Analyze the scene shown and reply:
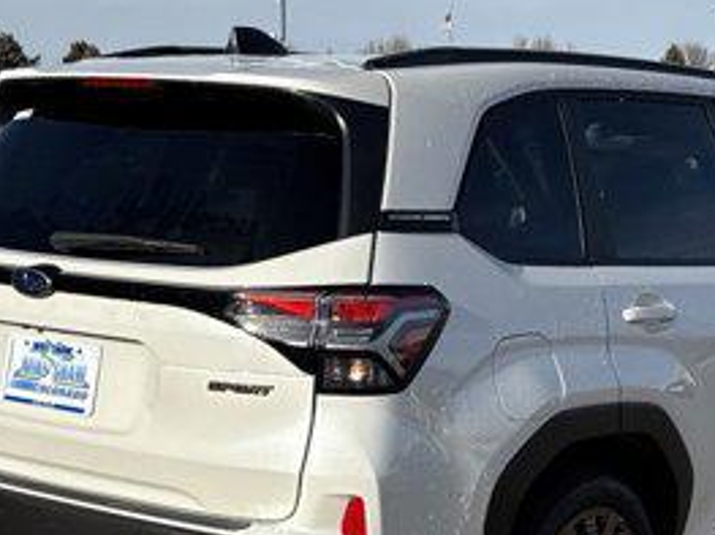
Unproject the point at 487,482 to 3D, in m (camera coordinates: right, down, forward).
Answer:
(0.30, 0.49, 3.72)

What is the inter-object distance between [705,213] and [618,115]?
421 millimetres

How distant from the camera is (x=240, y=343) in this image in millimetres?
3588

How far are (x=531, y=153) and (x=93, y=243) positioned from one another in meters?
1.11

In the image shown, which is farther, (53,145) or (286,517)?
(53,145)

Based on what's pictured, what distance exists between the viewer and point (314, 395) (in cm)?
354

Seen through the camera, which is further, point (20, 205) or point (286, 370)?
point (20, 205)

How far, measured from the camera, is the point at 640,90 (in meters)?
4.60

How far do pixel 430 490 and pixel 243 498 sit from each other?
1.37 ft

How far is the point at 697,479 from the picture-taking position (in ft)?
14.6

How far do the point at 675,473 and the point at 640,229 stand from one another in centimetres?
66

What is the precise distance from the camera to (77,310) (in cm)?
385

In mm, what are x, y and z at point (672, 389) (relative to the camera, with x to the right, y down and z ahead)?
(833, 322, 4278)

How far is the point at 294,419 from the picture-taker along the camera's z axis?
11.7ft

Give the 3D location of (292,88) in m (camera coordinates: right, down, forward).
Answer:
(-0.15, -0.41, 3.81)

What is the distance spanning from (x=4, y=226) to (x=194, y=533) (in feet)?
3.40

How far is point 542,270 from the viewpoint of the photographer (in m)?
3.99

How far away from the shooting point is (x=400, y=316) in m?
3.58

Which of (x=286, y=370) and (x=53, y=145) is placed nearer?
(x=286, y=370)

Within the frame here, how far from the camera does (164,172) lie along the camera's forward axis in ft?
12.9

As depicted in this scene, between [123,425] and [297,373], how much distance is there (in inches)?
19.2
